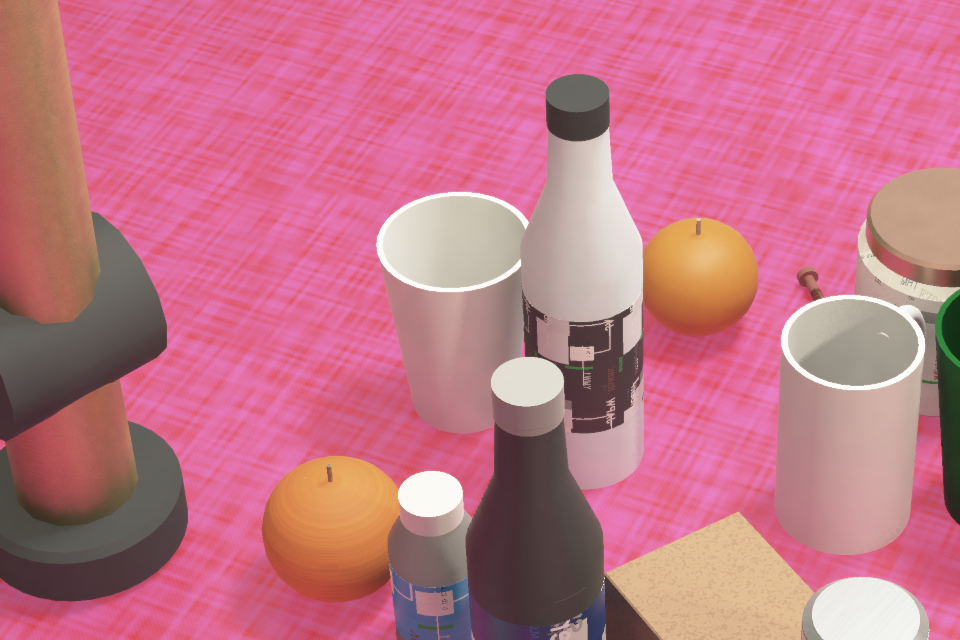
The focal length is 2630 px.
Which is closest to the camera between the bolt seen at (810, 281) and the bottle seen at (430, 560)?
The bottle
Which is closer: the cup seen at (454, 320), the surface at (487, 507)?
The surface at (487, 507)
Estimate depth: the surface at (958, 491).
1.31 meters
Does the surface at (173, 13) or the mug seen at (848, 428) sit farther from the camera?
The surface at (173, 13)
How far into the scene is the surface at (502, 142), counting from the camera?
1.58 meters
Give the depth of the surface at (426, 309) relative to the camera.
1.33 meters
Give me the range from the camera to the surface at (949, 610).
1.28 meters
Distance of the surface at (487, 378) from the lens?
1.36 meters
